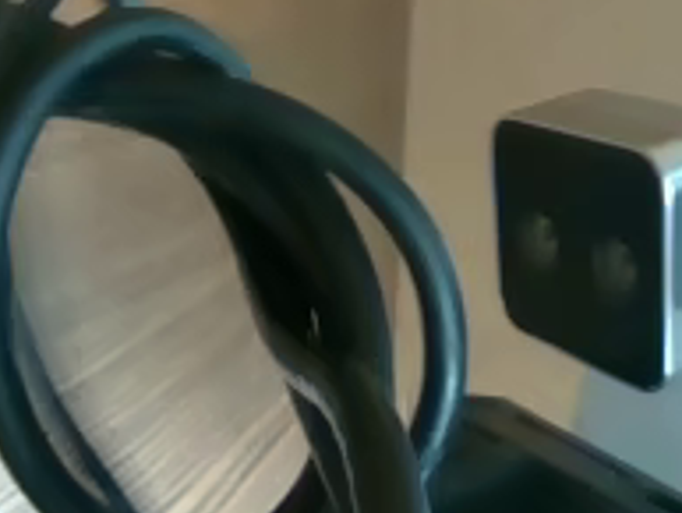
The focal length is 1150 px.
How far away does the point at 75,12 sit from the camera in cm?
44.2

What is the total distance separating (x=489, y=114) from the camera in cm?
84.1

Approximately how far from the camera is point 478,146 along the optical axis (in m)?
0.852

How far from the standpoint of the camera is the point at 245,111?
131 mm

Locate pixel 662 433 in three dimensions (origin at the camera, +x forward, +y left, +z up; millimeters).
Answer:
(192, -55, -30)

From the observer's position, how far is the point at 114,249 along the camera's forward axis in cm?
49.7

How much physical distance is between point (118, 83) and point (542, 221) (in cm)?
8.8

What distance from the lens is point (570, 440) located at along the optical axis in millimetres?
211

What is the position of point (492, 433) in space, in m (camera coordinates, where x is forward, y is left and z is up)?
(0.203, -0.027, -0.031)

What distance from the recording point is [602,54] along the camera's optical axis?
799 mm

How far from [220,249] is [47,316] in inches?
5.93

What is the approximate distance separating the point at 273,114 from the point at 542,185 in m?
0.074

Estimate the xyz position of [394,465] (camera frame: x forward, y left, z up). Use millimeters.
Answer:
(95, -5, -17)

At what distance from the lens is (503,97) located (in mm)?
833

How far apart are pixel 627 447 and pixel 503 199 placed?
0.048m

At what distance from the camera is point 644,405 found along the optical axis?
0.194 metres
